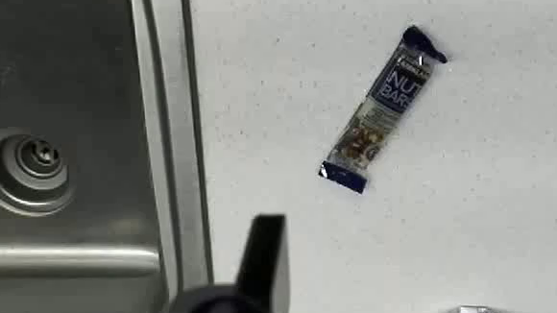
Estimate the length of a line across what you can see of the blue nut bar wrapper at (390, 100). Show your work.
Real size ~ 16.2 cm
Endpoints: (339, 184), (429, 40)
Size in pixels = sqrt((429 - 339)**2 + (184 - 40)**2) = 170 px
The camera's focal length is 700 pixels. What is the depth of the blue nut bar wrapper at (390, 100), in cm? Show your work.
Distance = focal length * real size / size in pixels = 700 * 16.2 / 170 = 66.7 cm
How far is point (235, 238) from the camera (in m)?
0.704
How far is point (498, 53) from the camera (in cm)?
62.4
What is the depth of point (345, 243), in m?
0.709
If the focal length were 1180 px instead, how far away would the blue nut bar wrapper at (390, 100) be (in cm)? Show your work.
Distance = focal length * real size / size in pixels = 1180 * 16.2 / 170 = 112.4 cm
